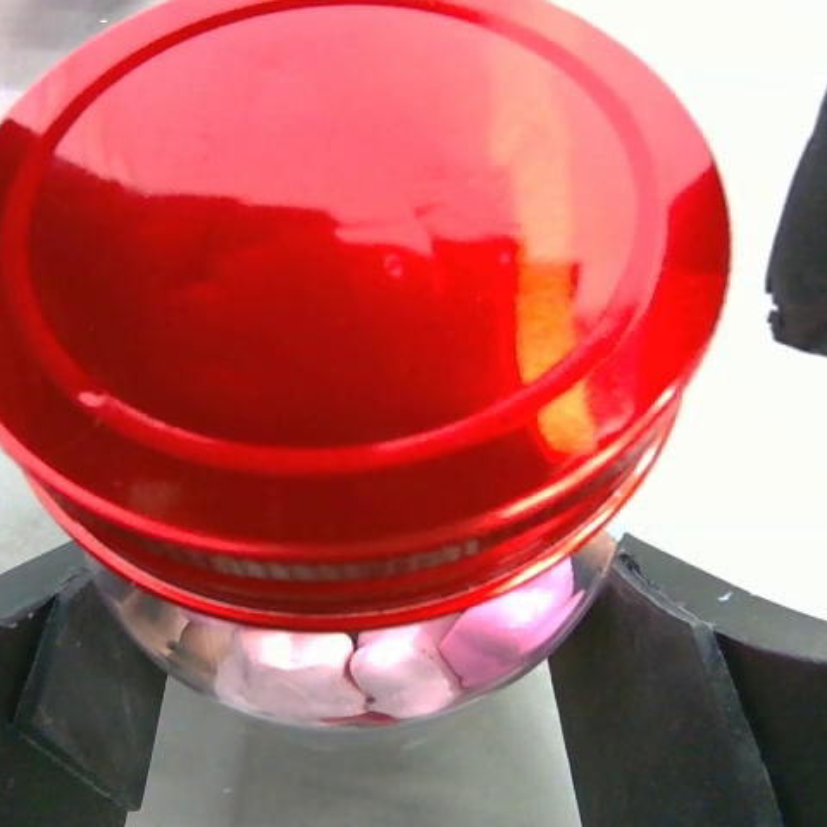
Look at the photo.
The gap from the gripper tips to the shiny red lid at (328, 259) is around 10.2 centimeters.
